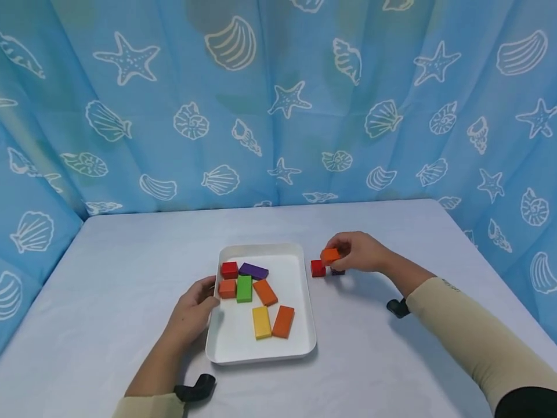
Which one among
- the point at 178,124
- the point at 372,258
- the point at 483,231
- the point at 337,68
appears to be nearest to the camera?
the point at 372,258

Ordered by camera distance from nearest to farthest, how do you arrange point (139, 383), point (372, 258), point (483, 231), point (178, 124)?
point (139, 383)
point (372, 258)
point (178, 124)
point (483, 231)

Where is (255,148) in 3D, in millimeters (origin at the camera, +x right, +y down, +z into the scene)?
(-54, -160, 696)

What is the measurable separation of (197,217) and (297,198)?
287 mm

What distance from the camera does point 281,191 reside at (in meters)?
0.807

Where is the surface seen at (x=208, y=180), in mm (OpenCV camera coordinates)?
(-177, -80, 759)

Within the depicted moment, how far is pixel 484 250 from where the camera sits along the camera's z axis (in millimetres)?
762

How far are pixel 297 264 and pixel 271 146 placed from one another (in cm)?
31.0

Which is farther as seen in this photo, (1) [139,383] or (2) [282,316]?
(2) [282,316]

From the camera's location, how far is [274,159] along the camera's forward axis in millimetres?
728

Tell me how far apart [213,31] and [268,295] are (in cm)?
55.3

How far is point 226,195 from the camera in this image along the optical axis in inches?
31.57

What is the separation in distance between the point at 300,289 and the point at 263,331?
0.388 ft

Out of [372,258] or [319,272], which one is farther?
[319,272]

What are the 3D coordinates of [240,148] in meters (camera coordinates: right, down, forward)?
(-0.089, -0.160, 0.700)

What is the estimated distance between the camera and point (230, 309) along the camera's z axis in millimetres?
580

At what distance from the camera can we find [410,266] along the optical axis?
0.468 metres

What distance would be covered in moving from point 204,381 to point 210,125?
545 mm

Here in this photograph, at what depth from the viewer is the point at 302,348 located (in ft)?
1.689

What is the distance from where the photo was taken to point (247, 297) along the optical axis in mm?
594

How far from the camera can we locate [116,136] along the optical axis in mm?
653

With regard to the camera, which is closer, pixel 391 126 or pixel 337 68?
pixel 337 68

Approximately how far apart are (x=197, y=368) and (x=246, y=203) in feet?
1.514
